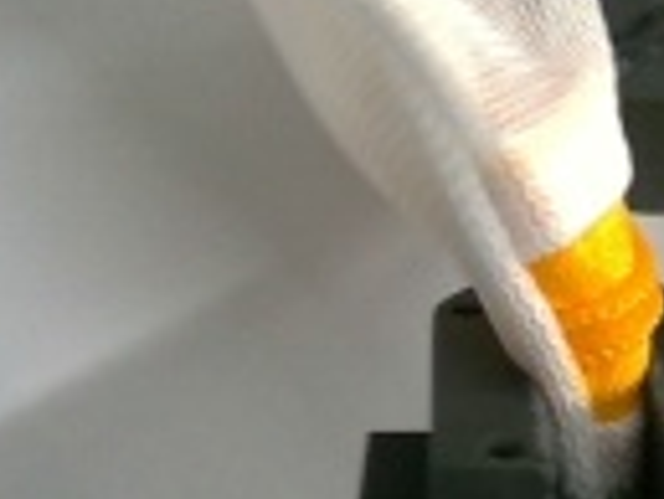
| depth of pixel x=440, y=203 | 8.3 cm |
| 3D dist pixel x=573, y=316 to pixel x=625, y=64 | 3.3 cm |
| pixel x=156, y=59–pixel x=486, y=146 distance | 8.9 cm |
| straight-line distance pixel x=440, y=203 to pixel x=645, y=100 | 2.7 cm |
